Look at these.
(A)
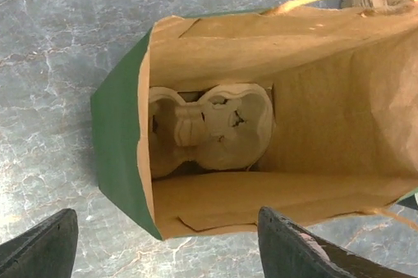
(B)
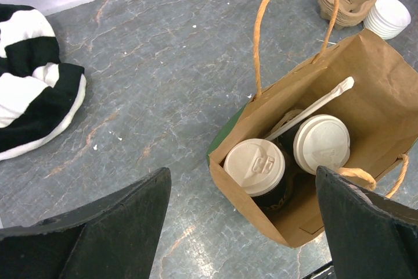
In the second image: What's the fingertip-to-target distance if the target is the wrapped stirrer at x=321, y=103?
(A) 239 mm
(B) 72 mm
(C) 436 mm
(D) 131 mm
A
